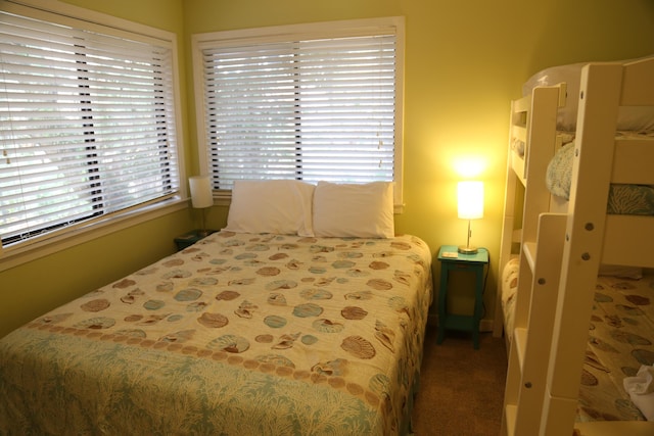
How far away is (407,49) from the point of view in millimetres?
3092

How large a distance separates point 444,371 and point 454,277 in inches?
29.2

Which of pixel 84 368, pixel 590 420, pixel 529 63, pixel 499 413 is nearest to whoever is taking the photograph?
pixel 590 420

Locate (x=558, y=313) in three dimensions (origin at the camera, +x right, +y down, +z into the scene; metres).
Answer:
(0.52, 0.21, 1.01)

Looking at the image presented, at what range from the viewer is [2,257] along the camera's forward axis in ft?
7.36

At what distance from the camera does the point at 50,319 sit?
78.6 inches

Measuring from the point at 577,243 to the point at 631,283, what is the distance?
182 cm

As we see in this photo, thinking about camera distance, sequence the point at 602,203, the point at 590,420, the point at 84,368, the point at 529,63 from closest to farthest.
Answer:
the point at 602,203 < the point at 590,420 < the point at 84,368 < the point at 529,63

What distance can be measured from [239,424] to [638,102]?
1.35m

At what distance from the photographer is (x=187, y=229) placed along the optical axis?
12.3 ft

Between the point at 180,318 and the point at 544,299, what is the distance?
4.83 ft

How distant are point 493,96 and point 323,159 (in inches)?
49.8

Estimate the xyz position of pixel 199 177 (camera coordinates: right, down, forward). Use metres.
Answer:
(-0.99, -0.32, 3.53)

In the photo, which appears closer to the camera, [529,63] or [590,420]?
[590,420]

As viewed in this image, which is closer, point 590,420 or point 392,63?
point 590,420

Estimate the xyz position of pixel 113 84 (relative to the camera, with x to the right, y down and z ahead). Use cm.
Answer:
(-138, -87, 294)

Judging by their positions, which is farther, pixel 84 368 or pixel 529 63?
pixel 529 63

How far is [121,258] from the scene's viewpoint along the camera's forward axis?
9.98ft

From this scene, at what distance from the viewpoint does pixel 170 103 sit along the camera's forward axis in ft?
11.4

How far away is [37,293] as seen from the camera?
8.07ft

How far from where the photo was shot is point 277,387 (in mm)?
1480

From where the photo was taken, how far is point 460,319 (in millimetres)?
3191

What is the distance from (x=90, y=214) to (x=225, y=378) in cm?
180
